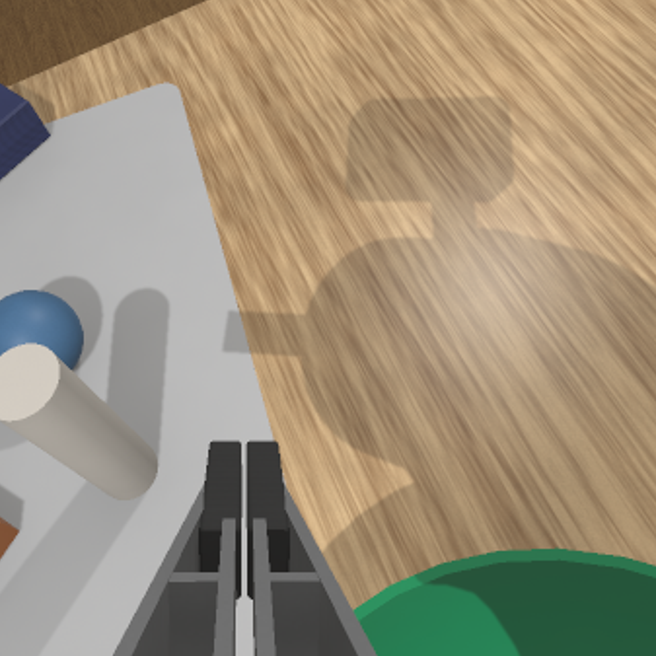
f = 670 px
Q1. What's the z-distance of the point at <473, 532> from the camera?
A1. Approx. 241 mm.

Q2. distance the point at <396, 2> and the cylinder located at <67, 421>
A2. Approx. 306 mm.

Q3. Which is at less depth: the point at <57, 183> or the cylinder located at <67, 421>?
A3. The cylinder located at <67, 421>.

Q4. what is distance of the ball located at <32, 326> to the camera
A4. Approx. 256 mm.

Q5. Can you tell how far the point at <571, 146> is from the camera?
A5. Approx. 318 mm.

